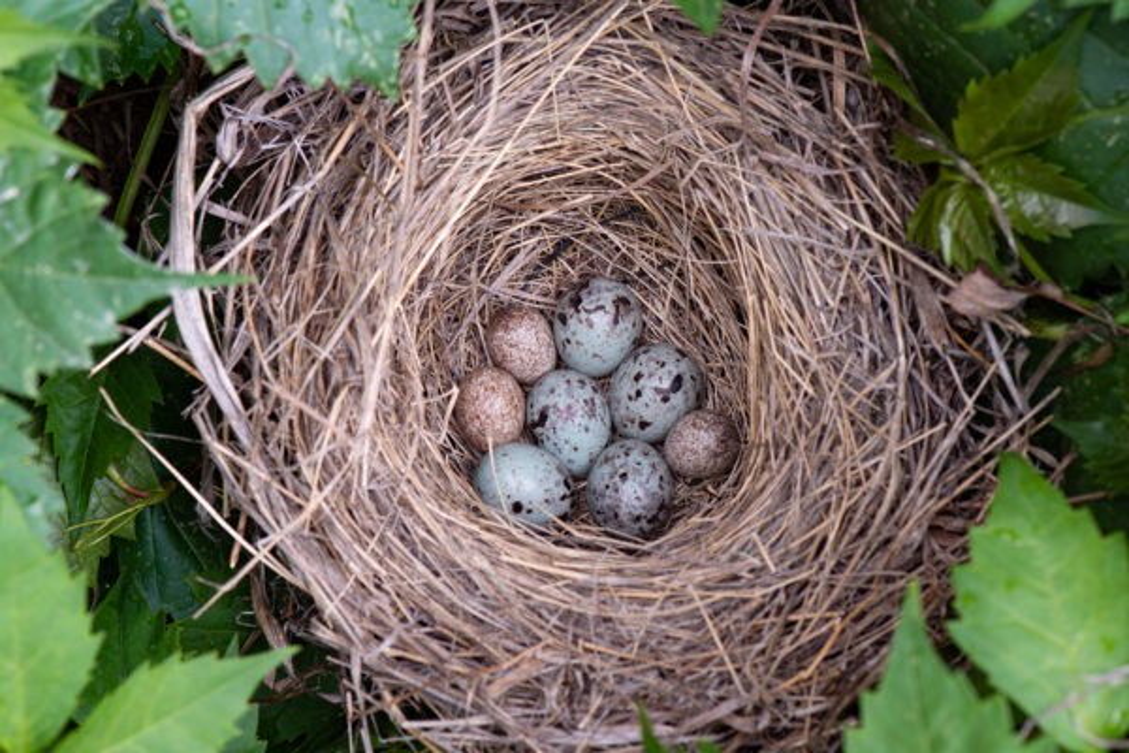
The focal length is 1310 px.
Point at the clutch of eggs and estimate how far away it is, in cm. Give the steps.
Location: (588, 416)
Edge pixels: (475, 371), (727, 469)
Size in pixels = sqrt((727 - 475)**2 + (469 - 371)**2) = 270 px
True size ~ 6.9 cm
Depth = focal length * true size / size in pixels = 1310 * 6.9 / 270 = 33.5 cm
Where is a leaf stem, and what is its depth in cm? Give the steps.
Location: (143, 153)
Edge pixels: (119, 226), (174, 74)
Size in pixels = sqrt((174 - 119)**2 + (226 - 74)**2) = 162 px
True size ~ 3.7 cm
Depth = focal length * true size / size in pixels = 1310 * 3.7 / 162 = 29.9 cm
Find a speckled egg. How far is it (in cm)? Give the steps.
Location: (569, 418)
Edge pixels: (550, 371), (589, 469)
Size in pixels = sqrt((589 - 550)**2 + (469 - 371)**2) = 105 px
True size ~ 2.7 cm
Depth = focal length * true size / size in pixels = 1310 * 2.7 / 105 = 33.7 cm
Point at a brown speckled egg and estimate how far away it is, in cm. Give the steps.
Location: (631, 490)
Edge pixels: (621, 439), (640, 537)
Size in pixels = sqrt((640 - 621)**2 + (537 - 439)**2) = 100 px
True size ~ 2.4 cm
Depth = focal length * true size / size in pixels = 1310 * 2.4 / 100 = 31.4 cm
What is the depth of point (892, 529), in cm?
27.8
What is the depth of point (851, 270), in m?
0.291
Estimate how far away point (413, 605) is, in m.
0.279
